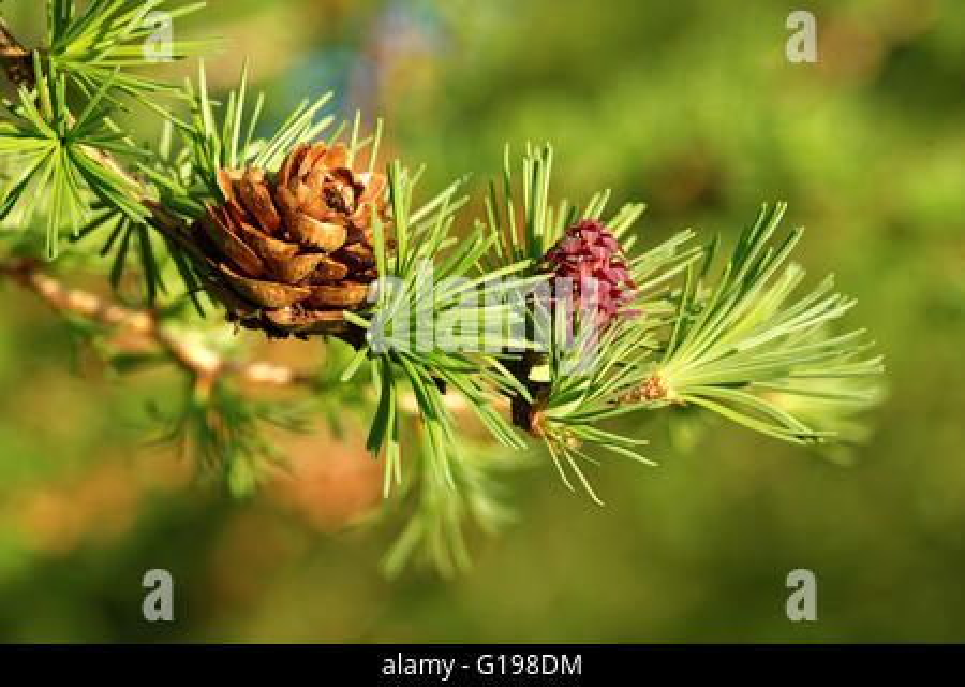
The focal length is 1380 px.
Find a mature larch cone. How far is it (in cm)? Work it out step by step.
Location: (294, 241)
Edge pixels: (241, 323), (346, 151)
Span in the image = sqrt((346 - 241)**2 + (323 - 151)**2) = 202 px
Real span ~ 3.0 cm
Depth = focal length * real span / span in the image = 1380 * 3.0 / 202 = 20.5 cm
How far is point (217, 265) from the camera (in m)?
0.205
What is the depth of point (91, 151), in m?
0.202
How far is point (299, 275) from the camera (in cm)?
20.5
